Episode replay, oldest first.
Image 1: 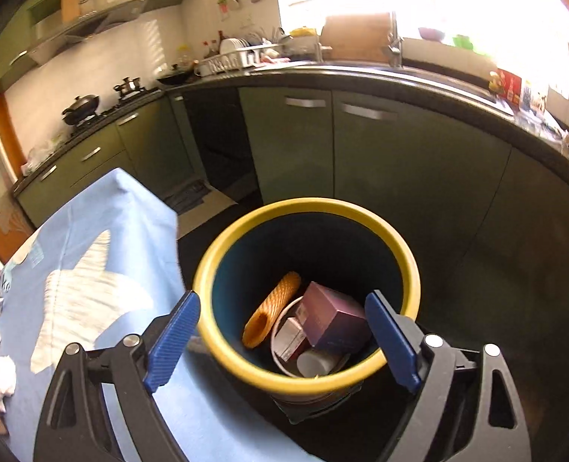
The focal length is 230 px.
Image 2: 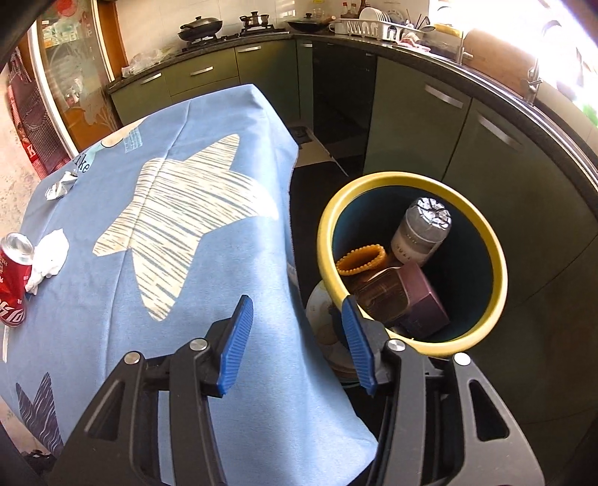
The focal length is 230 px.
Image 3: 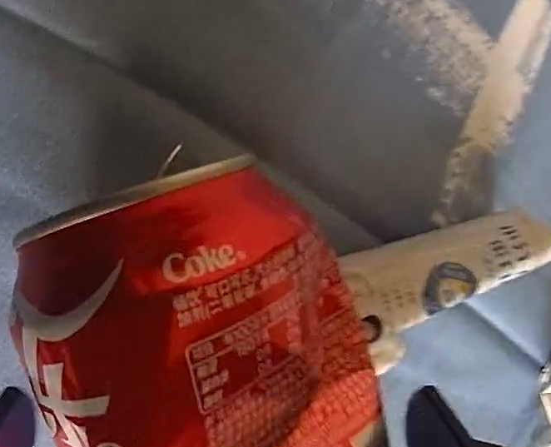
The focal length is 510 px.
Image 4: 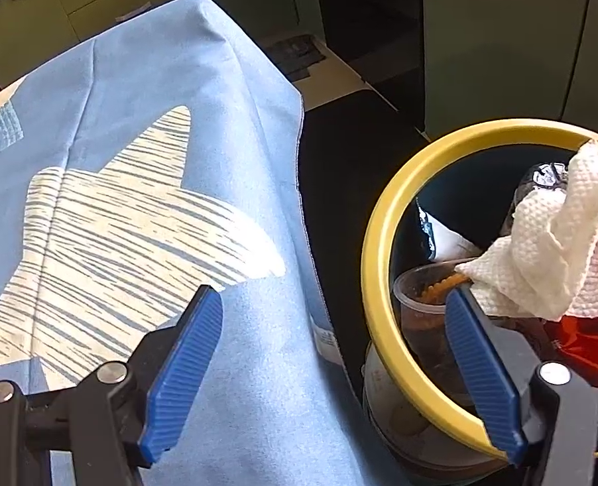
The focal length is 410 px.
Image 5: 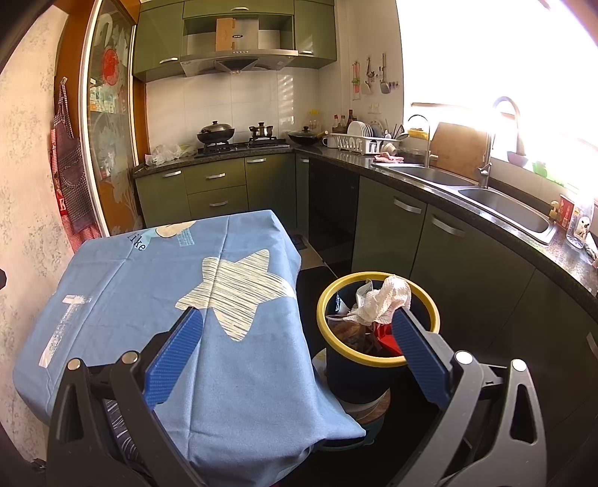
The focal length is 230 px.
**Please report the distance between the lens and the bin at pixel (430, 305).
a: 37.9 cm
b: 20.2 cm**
a

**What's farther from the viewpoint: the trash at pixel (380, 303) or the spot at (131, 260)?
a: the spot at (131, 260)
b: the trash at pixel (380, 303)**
a

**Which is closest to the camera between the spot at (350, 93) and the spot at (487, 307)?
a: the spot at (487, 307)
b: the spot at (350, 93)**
a

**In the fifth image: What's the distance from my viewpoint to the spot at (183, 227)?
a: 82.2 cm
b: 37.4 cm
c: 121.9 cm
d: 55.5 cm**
d

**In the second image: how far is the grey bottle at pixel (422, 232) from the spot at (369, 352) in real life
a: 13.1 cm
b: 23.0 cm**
b

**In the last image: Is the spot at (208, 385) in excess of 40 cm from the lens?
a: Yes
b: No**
b

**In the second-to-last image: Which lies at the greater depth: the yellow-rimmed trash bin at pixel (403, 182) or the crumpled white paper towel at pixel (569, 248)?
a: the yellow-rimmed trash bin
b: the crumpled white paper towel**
a

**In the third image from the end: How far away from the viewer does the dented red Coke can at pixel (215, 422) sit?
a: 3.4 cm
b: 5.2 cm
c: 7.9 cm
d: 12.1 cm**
c

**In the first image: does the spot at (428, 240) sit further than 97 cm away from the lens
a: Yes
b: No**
b

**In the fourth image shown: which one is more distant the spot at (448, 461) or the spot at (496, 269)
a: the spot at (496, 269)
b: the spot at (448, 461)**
b

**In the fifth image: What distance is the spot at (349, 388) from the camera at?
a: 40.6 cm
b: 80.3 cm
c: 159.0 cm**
a

